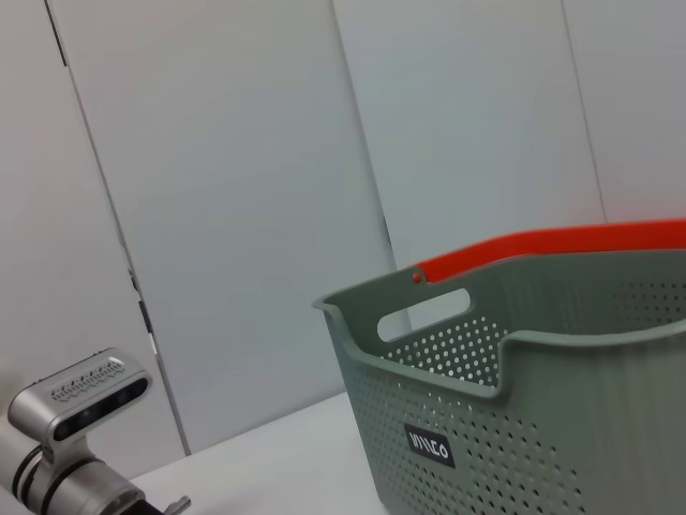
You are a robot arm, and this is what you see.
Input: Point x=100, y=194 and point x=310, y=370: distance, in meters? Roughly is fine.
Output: 0.37 m.
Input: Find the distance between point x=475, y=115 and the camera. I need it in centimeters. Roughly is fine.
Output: 75 cm.
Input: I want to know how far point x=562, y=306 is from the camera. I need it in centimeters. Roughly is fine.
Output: 66 cm.
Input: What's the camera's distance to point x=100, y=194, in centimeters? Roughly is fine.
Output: 82 cm.
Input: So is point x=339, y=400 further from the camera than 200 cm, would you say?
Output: No.
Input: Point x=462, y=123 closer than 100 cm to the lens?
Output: Yes.
